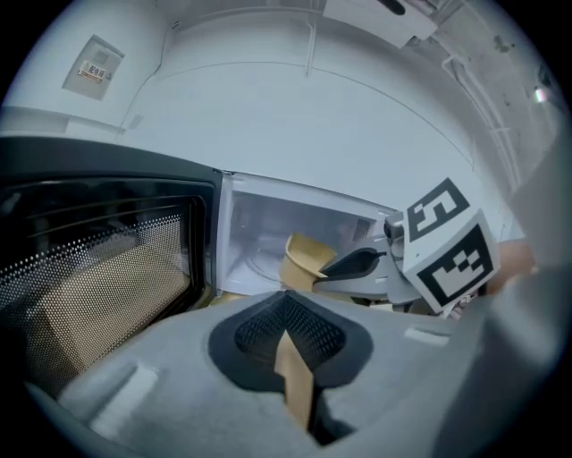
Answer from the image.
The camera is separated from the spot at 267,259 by 36 cm.
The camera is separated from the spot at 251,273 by 29 cm.
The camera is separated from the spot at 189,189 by 13 cm.
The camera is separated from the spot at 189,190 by 13 cm.
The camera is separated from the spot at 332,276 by 16 cm.
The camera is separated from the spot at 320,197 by 22 cm.
